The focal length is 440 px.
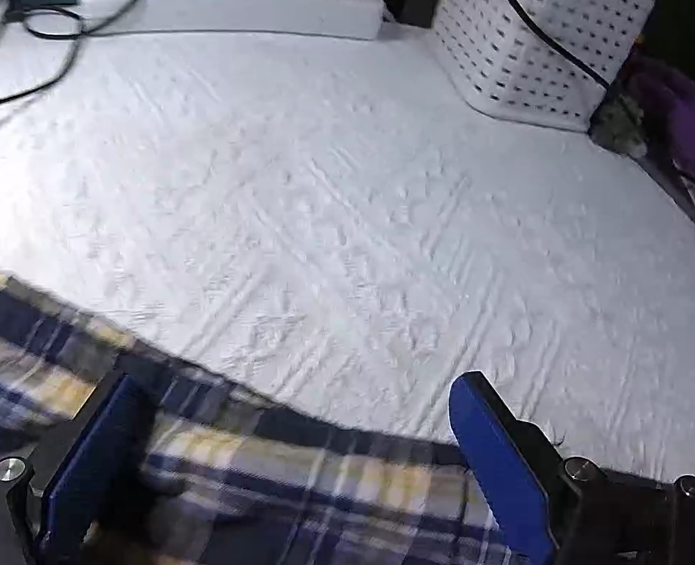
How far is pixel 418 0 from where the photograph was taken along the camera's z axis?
25.6 centimetres

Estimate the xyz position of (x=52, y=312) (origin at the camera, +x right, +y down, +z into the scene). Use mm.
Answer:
(-90, 10, 113)

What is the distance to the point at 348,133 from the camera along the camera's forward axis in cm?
19.9

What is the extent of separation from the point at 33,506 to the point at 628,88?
412 mm

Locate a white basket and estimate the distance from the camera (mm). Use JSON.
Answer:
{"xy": [535, 11], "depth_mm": 173}

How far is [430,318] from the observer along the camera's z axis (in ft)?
0.51

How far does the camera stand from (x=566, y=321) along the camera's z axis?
169 millimetres

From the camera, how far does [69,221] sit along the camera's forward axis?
14.2 cm

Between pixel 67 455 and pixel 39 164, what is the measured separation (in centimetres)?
14.1

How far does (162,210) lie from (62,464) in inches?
4.26

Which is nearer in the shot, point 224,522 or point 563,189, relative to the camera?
point 224,522

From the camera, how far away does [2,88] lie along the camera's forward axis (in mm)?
169

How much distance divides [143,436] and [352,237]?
0.10m

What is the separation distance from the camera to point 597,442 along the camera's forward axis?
0.473 feet

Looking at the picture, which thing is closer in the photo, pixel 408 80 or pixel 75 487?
pixel 75 487

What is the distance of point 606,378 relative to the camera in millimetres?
159

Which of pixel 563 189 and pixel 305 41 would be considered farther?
pixel 305 41

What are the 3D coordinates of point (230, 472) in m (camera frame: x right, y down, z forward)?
(-0.028, 0.049, 0.103)
